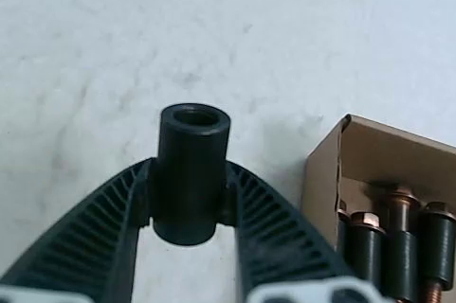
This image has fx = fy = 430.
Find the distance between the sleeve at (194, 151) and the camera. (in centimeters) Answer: From the lens, the sleeve at (194, 151) is about 11.2 cm away.
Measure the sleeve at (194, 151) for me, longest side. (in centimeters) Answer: The estimate for the length of the sleeve at (194, 151) is 4.2 cm.
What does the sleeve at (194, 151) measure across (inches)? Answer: The width across the sleeve at (194, 151) works out to 0.9 in.
